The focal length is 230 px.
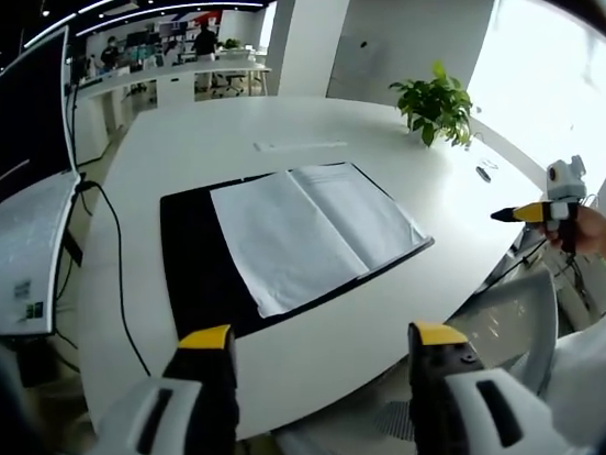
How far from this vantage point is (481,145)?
1.320 metres

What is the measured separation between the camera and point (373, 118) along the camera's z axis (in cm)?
103.9

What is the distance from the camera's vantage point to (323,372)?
9.63 inches

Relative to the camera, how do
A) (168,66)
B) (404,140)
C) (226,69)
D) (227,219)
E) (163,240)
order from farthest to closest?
(168,66)
(226,69)
(404,140)
(227,219)
(163,240)

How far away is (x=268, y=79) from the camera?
8.799 ft

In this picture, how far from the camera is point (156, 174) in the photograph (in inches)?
18.63

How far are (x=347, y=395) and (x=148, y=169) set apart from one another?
2.043 ft

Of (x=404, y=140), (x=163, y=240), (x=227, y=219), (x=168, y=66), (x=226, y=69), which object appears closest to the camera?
(x=163, y=240)

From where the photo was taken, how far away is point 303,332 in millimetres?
281

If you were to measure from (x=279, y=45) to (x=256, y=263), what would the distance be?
3008 millimetres

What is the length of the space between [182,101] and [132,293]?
90.60 inches

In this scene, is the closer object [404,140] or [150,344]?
[150,344]

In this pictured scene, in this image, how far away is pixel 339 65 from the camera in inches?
118.94

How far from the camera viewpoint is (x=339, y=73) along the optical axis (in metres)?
3.081

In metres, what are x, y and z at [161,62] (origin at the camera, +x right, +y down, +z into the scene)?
(-2.549, -2.826, 2.693)

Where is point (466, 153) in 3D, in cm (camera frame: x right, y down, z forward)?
(89.9, -41.2, 100.6)

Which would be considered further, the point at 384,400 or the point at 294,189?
the point at 294,189

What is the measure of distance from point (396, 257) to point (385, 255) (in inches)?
0.91

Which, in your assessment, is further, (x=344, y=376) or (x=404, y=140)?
(x=404, y=140)

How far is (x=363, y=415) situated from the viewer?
0.680 ft

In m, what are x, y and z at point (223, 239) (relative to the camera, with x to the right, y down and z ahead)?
(-0.133, 0.019, 0.371)

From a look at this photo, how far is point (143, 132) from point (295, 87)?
2.563m

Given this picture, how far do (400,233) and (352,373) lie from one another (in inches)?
11.00
